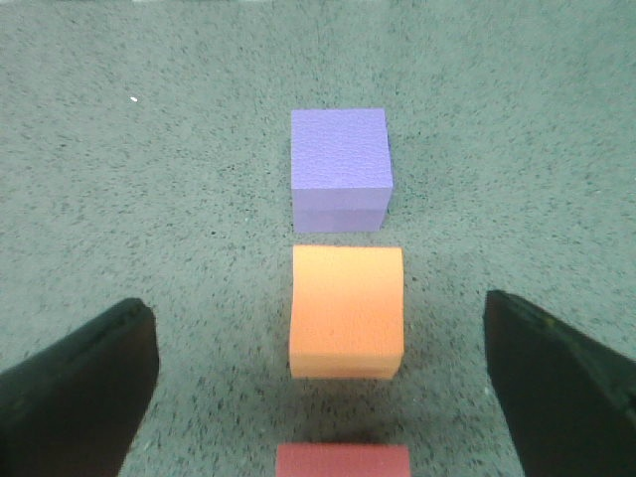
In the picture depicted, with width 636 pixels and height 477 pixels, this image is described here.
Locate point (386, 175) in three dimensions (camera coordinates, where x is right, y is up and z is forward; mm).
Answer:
(40, 24, 288)

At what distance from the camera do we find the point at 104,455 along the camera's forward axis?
85 mm

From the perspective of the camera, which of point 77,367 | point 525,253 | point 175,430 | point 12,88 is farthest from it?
point 12,88

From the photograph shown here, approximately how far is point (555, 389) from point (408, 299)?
0.768 ft

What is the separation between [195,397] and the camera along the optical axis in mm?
285

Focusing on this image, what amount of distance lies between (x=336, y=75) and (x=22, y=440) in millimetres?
376

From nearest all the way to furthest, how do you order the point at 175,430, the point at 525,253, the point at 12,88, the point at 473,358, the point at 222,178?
the point at 175,430
the point at 473,358
the point at 525,253
the point at 222,178
the point at 12,88

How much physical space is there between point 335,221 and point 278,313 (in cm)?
7.0

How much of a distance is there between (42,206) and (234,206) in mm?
133

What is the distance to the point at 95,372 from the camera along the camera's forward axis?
80mm

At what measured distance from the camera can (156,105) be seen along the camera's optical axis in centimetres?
38.9

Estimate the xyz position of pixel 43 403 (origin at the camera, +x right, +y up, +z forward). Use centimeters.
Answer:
(-3.8, -2.6, 6.8)

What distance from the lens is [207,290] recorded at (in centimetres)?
31.6

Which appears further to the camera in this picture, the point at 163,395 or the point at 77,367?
the point at 163,395

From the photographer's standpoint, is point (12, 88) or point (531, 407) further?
point (12, 88)

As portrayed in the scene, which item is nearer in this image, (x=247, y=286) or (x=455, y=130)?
(x=247, y=286)

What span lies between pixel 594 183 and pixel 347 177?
0.20 metres

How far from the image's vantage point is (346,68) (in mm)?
410

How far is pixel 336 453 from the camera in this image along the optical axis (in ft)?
0.71

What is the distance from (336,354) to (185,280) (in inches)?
5.07

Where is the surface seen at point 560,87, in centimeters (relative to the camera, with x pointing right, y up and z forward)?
(19.8, 10.5, 40.2)

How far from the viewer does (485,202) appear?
1.150ft

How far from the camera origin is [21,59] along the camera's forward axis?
41.0cm
